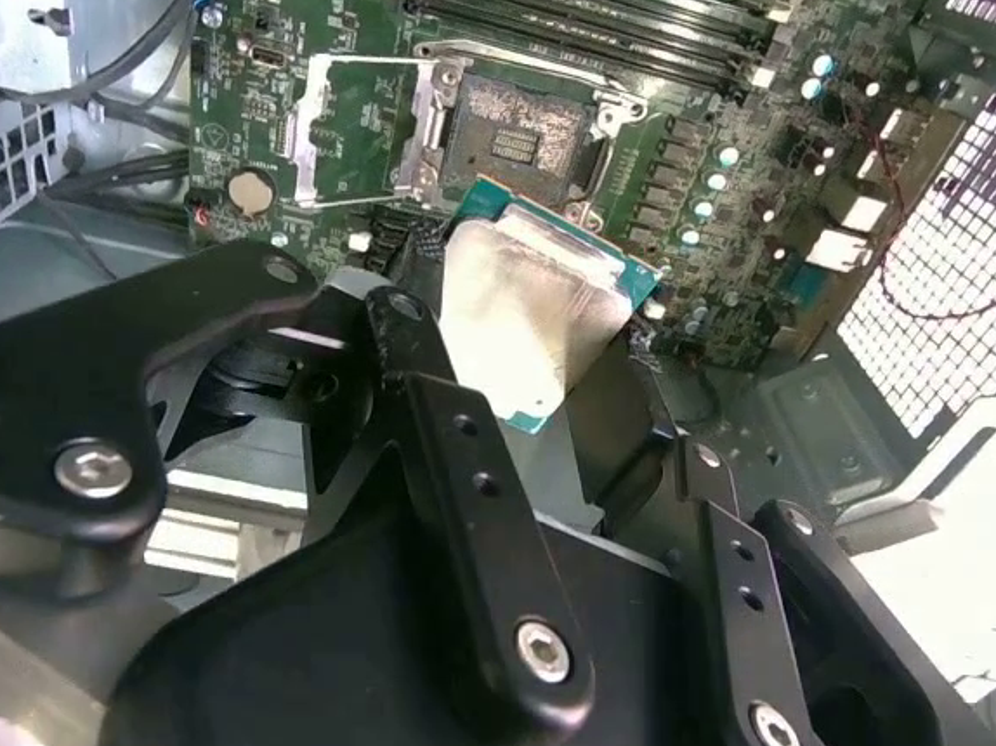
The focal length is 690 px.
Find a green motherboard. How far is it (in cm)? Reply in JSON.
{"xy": [672, 94], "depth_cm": 29.3}
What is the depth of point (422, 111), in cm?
29.0
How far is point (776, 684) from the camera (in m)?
0.072
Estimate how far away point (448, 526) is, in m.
0.071
